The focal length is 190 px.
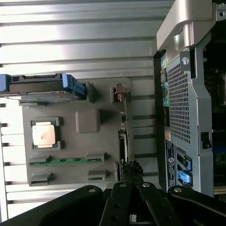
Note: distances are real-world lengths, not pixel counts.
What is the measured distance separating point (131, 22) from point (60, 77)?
22.7 cm

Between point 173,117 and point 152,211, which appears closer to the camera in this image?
point 152,211

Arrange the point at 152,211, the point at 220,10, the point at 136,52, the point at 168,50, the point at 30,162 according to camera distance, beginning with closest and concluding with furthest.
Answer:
1. the point at 152,211
2. the point at 220,10
3. the point at 168,50
4. the point at 30,162
5. the point at 136,52

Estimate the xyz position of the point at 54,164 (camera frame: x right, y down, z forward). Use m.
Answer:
(-0.108, 0.097, 0.347)

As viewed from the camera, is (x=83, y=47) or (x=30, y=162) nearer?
(x=30, y=162)

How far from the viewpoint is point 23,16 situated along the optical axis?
0.381m

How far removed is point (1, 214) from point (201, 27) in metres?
0.492

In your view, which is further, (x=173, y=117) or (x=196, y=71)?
(x=173, y=117)

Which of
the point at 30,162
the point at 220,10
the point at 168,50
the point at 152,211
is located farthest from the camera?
the point at 30,162

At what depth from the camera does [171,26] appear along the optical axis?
23.3 centimetres

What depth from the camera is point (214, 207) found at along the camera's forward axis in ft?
0.270

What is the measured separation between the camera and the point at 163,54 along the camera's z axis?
0.332m

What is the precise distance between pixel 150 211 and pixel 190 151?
0.575 ft

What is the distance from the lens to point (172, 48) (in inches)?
10.75

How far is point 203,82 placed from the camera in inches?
8.66

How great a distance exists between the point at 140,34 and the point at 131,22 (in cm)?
3.0

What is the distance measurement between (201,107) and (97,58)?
0.786 ft

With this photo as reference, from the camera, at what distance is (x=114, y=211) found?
80 mm

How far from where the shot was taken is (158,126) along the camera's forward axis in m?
0.361

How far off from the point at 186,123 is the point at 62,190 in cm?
28.7

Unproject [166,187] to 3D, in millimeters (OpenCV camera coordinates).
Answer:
(108, 150, 367)

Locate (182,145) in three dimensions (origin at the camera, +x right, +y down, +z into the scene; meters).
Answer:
(0.100, 0.047, 0.264)

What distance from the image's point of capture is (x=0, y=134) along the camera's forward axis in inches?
15.17
